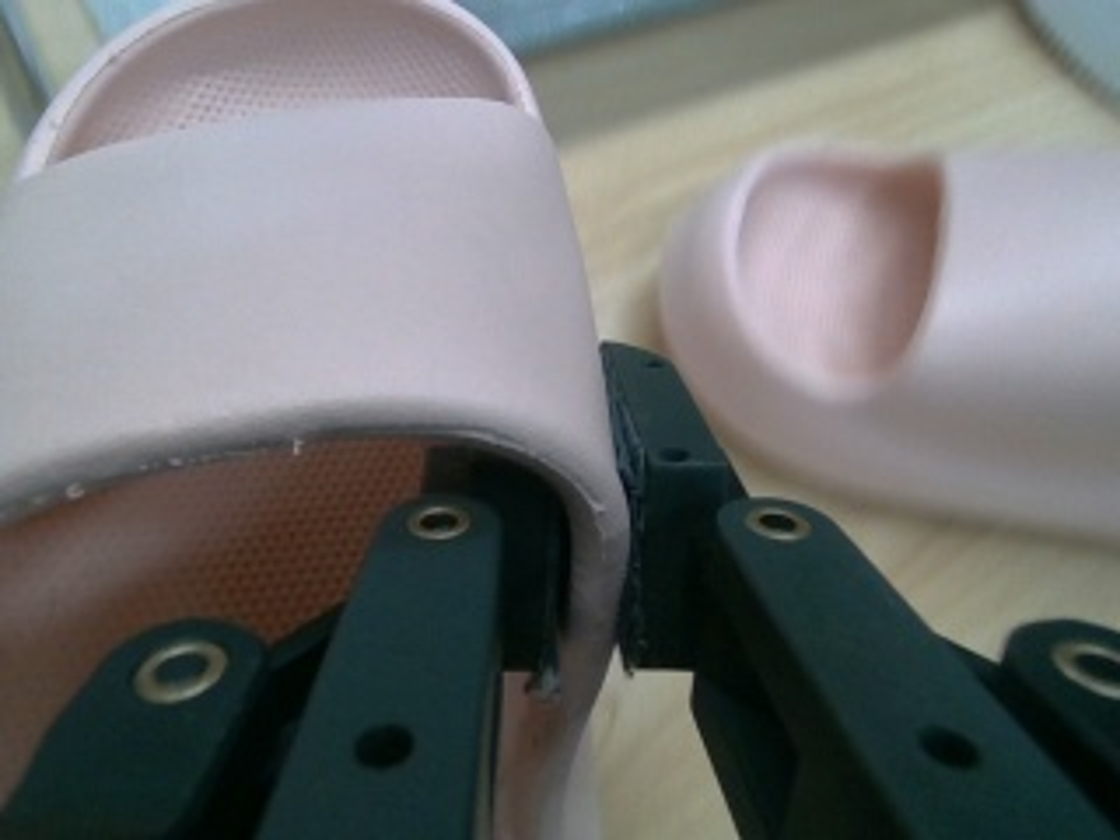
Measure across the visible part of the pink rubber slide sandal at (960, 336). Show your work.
True size ≈ 9.0 cm
Endpoints: (960, 155), (960, 512)
Size in the image = 512 - 155 = 357 px
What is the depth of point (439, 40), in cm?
14.3
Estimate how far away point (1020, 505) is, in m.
0.185
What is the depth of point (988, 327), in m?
0.163
